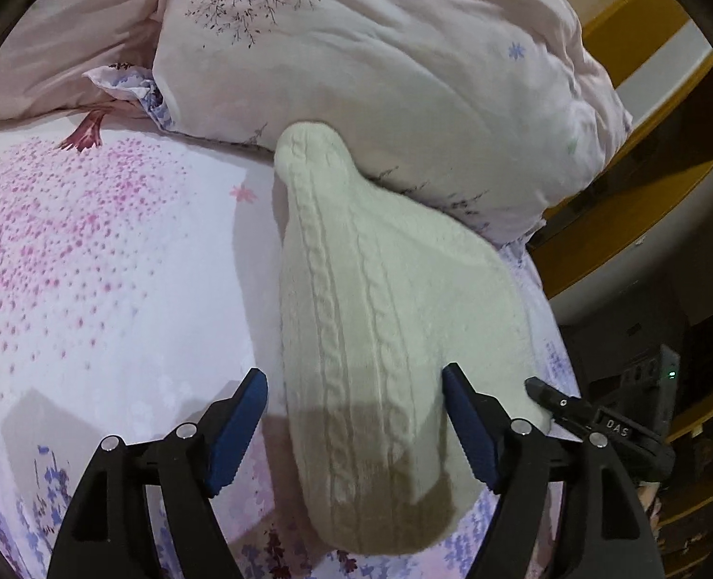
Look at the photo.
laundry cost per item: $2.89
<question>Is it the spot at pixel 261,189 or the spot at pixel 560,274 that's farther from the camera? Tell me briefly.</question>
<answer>The spot at pixel 560,274 is more distant.</answer>
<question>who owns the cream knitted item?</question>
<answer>Can't tell who owns it from the photo.</answer>
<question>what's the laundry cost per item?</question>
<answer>$2.89 per item</answer>
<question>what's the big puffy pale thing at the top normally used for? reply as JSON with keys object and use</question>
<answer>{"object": "pillow", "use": "resting your head on in bed"}</answer>
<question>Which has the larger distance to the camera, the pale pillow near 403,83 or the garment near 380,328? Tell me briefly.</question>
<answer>The more distant is the pale pillow.</answer>
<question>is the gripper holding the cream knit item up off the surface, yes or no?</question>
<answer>no, it's lying on the surface</answer>
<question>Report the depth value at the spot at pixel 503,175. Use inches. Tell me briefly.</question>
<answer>Its depth is about 9.7 inches.</answer>
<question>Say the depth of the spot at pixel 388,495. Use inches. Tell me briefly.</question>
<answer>Looks like 3.4 inches.</answer>
